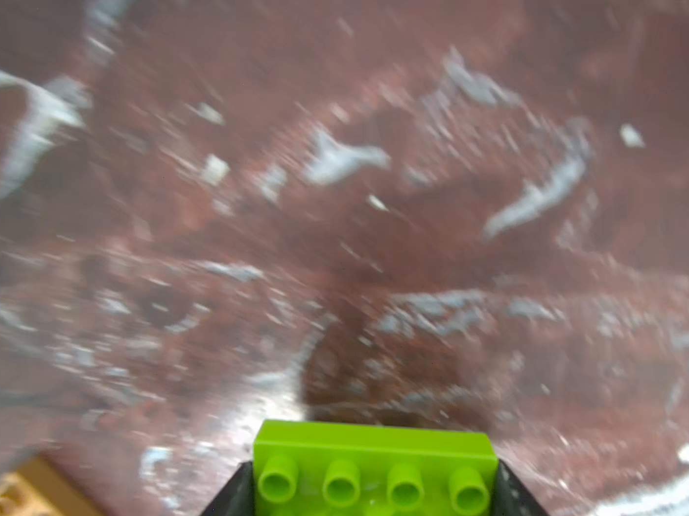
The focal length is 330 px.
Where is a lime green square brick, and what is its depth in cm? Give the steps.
Location: (388, 492)
Edges: (256, 487), (490, 502)
Span in the image = sqrt((490 - 256)**2 + (502 - 487)**2) = 234 px
True span ~ 5.9 cm
Depth = focal length * true span / span in the image = 330 * 5.9 / 234 = 8.3 cm
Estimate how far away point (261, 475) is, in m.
0.083
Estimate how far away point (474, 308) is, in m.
0.107
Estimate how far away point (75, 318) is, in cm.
11.8
